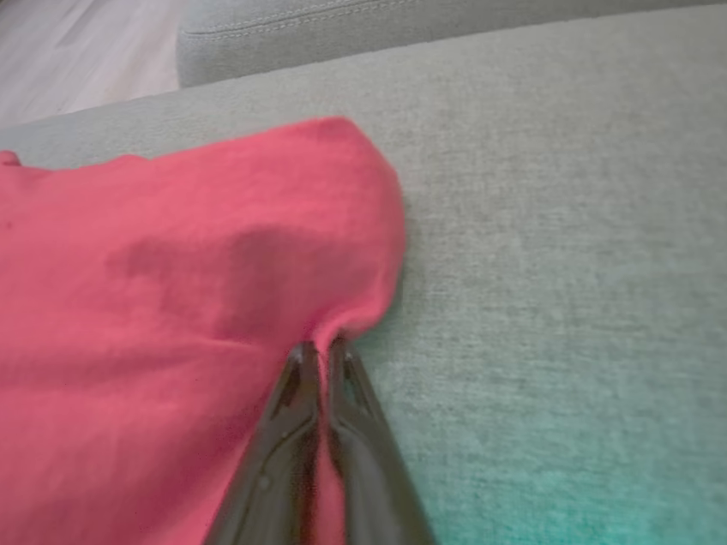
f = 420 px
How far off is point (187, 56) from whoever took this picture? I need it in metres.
0.374 m.
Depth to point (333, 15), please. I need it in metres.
0.330 m.
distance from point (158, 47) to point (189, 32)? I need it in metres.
0.965 m.
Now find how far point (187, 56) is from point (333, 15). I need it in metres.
0.138 m.
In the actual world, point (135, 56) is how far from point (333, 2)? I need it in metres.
1.098 m.
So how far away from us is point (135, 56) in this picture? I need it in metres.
1.153 m.
